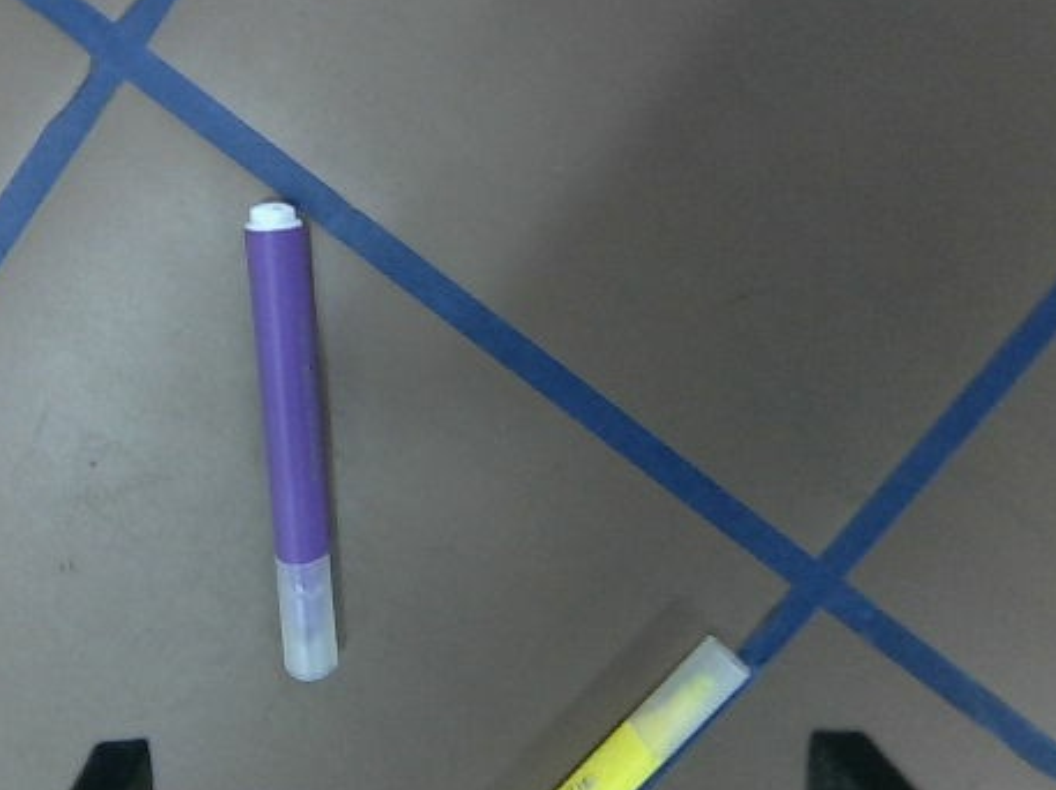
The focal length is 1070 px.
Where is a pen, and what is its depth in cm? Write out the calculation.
Position in the image: (287, 440)
Endpoints: (274, 201), (318, 679)
Apparent size = √((318 − 274)² + (679 − 201)²) = 480 px
Actual size ≈ 13.8 cm
Distance = focal length × actual size / apparent size = 1070 × 13.8 / 480 = 30.8 cm
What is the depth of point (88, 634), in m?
0.318
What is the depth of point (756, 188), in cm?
28.4
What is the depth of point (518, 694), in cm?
31.9
